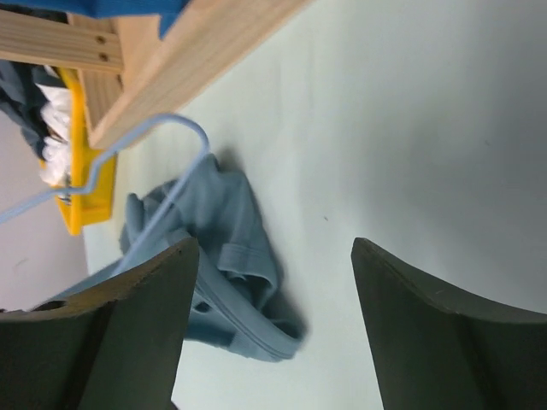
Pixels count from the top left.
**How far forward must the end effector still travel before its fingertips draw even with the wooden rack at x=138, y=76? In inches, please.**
about 7.3 inches

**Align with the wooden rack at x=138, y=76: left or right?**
left

